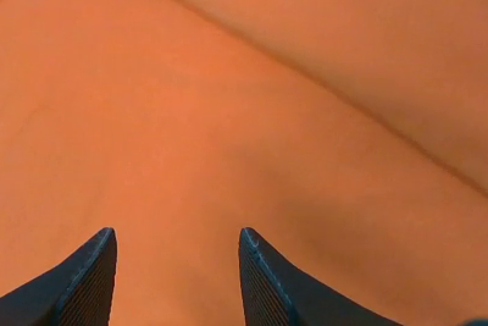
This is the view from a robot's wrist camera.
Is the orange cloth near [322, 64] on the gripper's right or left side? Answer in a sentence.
To bring the tool in line with the orange cloth near [322, 64], nudge it right.

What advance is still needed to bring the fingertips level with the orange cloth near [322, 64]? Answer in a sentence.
The gripper's remaining advance to be level with the orange cloth near [322, 64] is 2.9 in.

